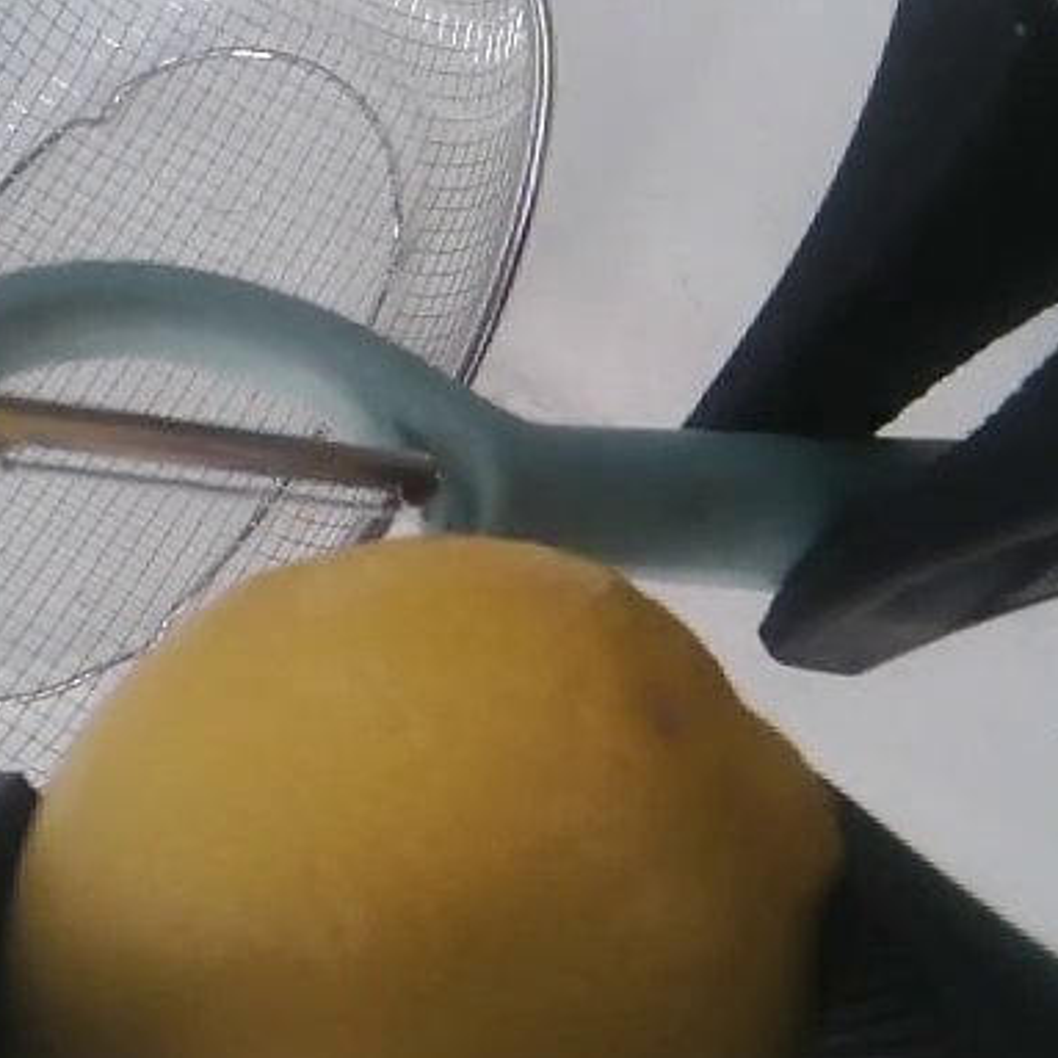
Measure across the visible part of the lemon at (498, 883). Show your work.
Actual span ≈ 6.1 cm
Edges: (20, 883), (830, 883)
Span in the image = 830 - 20 = 810 px
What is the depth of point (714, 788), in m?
0.099
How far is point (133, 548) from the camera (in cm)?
37.3
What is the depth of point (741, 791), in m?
0.100
